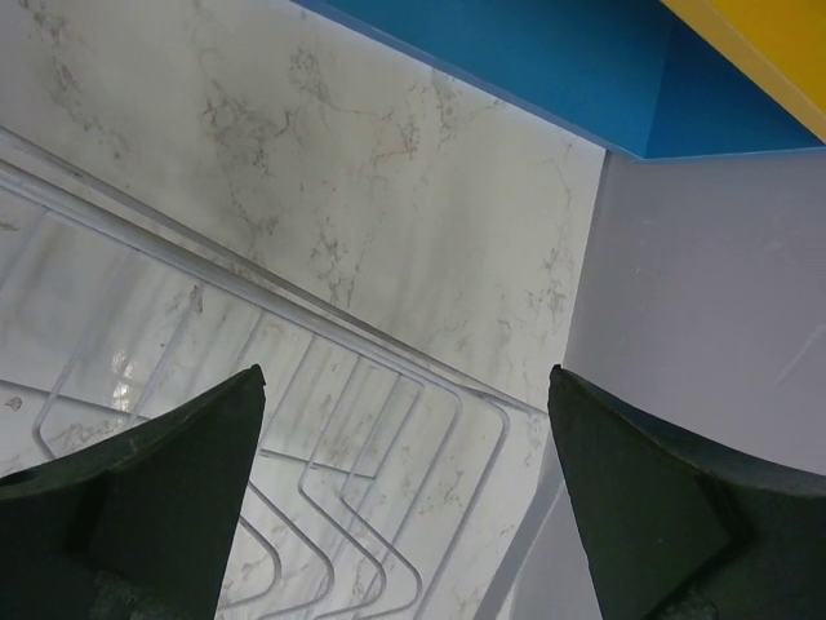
Prompt: Where does the dish rack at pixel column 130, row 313 sit, left or right, with respect to the gripper?
Response: left

Prompt: Determine if the end effector, advanced 4 cm along its pointing direction, would still be short of the dish rack.
Response: Yes

